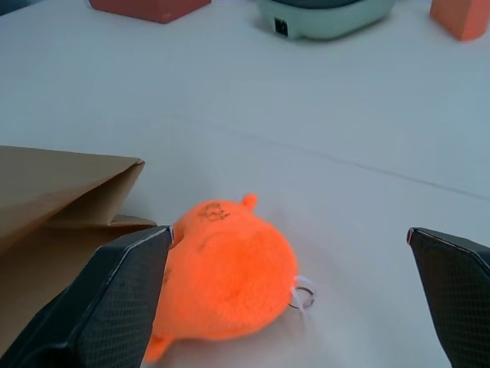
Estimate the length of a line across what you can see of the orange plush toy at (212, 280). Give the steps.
True size ≈ 7.2 cm
Opposite edges: (191, 209), (229, 338)
Size in the image = √((229 − 191)² + (338 − 209)²) = 134 px
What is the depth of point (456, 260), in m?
0.08
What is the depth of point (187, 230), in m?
0.18
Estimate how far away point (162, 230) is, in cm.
9.7
